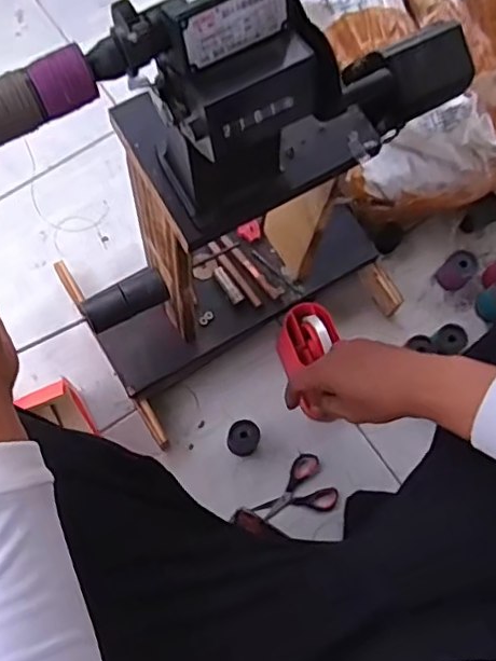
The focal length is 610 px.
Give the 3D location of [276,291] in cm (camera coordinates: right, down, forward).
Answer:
(3.7, -4.9, 87.0)

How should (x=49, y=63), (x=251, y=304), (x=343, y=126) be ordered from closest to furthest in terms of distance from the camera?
(x=49, y=63) → (x=343, y=126) → (x=251, y=304)

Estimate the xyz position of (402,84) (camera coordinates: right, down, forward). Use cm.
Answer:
(13.0, -20.6, 57.6)

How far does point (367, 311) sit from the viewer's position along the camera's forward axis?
38.32 inches

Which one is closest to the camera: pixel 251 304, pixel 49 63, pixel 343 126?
pixel 49 63

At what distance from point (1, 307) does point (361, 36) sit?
62.2 cm

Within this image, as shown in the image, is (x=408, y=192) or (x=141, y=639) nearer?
(x=141, y=639)

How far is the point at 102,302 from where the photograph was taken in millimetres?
720

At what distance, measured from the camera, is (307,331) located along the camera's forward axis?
83.2 cm

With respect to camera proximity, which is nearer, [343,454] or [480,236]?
[343,454]

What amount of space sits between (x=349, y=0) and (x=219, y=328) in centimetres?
46.5

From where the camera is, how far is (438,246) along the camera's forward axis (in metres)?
0.983

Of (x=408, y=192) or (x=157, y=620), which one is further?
(x=408, y=192)

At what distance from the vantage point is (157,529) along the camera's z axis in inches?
20.52

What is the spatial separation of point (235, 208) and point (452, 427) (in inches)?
10.33

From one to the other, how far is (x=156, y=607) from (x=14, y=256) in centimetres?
62.7

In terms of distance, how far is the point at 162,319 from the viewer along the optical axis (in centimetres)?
82.9

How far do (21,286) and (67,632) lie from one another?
662mm

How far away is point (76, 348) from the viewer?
0.906 metres

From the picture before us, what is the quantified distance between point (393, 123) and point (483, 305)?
1.462ft

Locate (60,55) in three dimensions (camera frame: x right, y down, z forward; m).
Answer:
(-0.110, -0.157, 0.378)

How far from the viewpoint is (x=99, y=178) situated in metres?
0.977

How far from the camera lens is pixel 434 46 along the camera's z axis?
589 millimetres
